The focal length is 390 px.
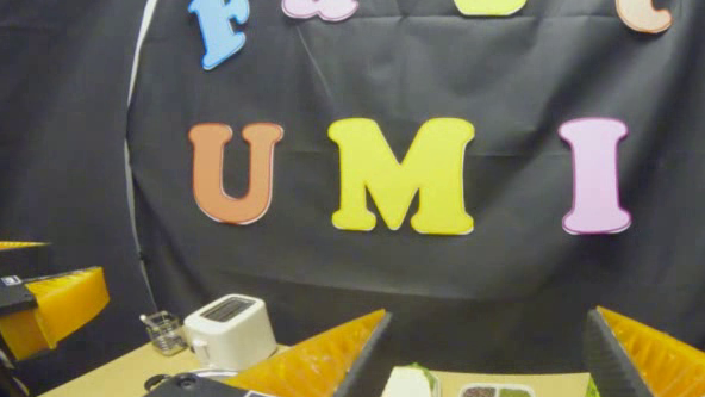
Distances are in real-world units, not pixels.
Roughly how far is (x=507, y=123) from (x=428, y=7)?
1.346ft

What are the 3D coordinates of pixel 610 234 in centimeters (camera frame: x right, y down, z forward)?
(58.7, 10.8, 73.5)

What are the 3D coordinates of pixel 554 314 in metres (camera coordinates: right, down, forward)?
(0.468, 0.336, 0.801)

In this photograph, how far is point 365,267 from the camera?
965 mm

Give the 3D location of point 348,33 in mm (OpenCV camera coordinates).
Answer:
(-39, -491, 949)

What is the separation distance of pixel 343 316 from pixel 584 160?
75.5cm

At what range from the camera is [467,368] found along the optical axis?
0.891 meters

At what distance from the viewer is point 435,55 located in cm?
86.3

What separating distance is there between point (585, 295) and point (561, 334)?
135mm

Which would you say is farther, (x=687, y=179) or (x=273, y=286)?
(x=273, y=286)

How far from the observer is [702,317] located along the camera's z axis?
0.624m

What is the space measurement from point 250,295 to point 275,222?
0.239 metres

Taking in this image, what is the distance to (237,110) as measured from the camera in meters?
0.995

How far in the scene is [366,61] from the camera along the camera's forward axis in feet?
3.049

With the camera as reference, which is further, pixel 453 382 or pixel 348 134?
pixel 348 134

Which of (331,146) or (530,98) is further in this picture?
(331,146)

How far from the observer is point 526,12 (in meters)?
0.763

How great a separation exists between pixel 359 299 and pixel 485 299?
320 millimetres

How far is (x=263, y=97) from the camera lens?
39.21 inches

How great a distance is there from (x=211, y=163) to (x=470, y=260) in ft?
2.399

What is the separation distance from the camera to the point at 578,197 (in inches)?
29.64
